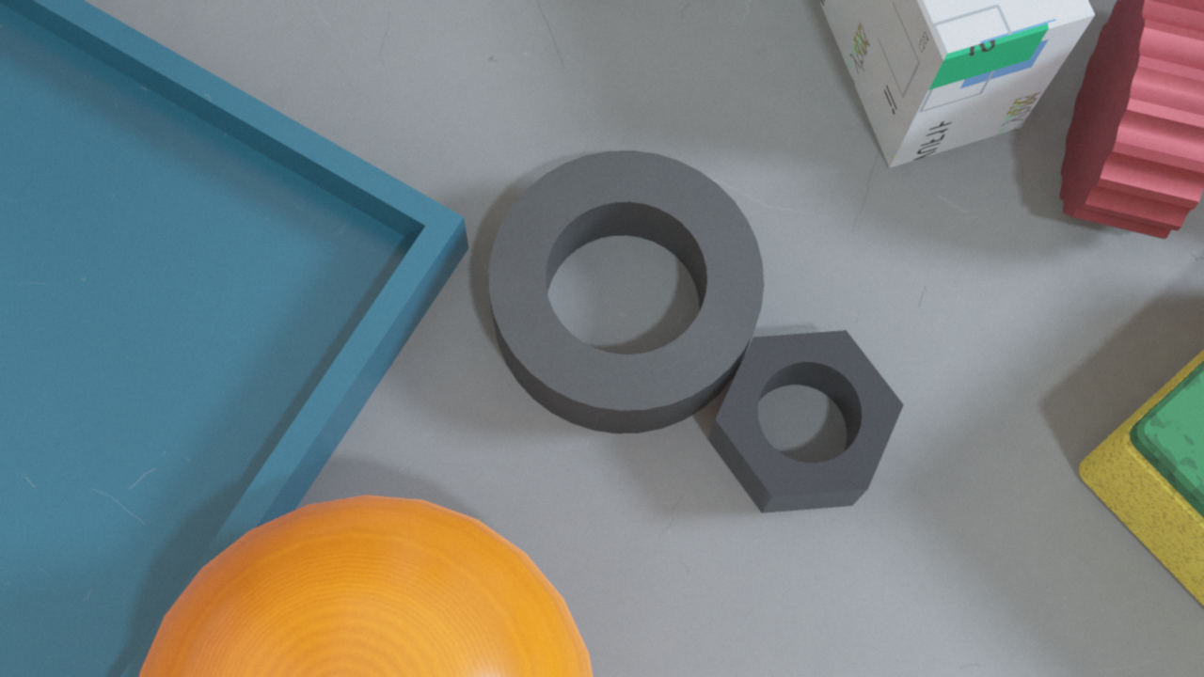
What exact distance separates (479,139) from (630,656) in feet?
0.38

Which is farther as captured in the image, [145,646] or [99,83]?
[99,83]

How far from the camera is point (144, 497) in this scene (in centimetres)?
31.1

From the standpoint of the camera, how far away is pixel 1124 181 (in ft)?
0.99

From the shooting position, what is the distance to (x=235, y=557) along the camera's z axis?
0.25 meters

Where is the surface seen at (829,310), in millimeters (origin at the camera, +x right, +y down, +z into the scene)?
(48, -6, 329)

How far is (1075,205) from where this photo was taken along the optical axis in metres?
0.32

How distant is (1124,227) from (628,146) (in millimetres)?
104

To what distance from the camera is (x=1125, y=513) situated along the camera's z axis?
31.2 cm

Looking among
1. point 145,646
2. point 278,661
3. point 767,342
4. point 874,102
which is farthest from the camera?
point 874,102

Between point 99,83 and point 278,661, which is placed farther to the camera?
point 99,83

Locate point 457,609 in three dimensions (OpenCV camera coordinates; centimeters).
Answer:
(-2.2, 4.2, 24.3)

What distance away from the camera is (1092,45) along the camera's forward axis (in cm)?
34.9

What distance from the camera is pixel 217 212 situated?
12.94 inches

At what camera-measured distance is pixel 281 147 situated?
0.32 m

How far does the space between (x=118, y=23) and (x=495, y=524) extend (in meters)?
0.13

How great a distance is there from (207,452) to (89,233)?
0.05m
